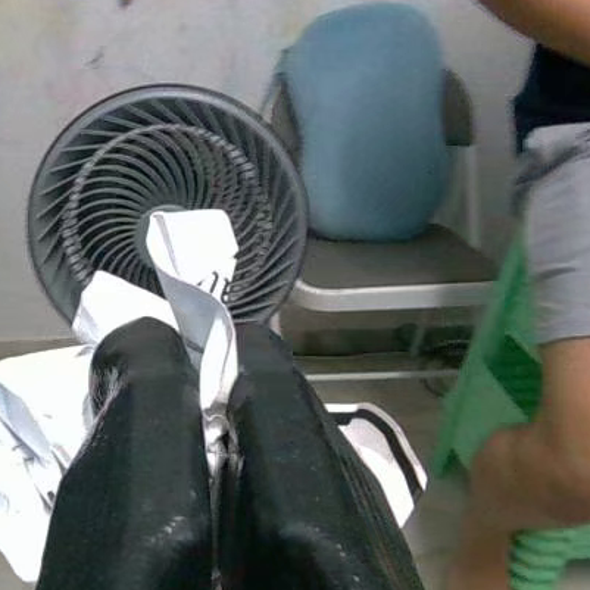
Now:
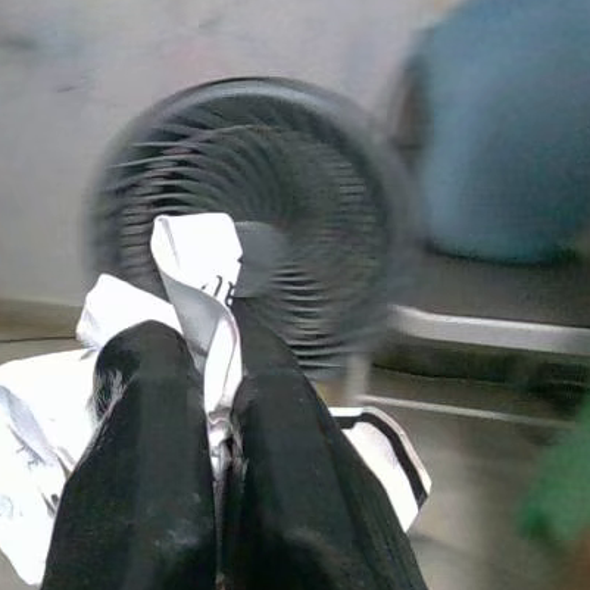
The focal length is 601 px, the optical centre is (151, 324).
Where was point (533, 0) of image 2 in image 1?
[365, 20]
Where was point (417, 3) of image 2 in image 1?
[273, 28]
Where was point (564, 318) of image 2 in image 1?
[439, 277]
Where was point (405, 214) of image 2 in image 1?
[294, 186]
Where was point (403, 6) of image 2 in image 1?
[263, 32]
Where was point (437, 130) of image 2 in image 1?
[308, 133]
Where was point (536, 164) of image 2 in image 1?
[392, 153]
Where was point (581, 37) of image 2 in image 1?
[407, 47]
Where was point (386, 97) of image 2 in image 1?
[260, 111]
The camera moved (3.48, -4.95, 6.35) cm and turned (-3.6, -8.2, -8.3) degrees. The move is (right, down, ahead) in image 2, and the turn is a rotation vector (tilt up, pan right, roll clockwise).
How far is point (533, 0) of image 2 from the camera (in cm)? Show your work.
Match in image 1: (365, 20)
Lens distortion: small
Corrected for the turn = (365, 20) rotated by (3.6, 8.2, 8.3) degrees = (528, -8)
Parallax in y = -8 - 0 = -8 px, too small to triangulate
Estimated depth ≈ 93.2 cm
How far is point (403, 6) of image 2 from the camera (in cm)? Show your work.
Match in image 1: (263, 32)
Lens distortion: small
Corrected for the turn = (263, 32) rotated by (3.6, 8.2, 8.3) degrees = (408, -3)
Parallax in y = -3 - 6 = -9 px, too small to triangulate
Estimated depth ≈ 104.3 cm
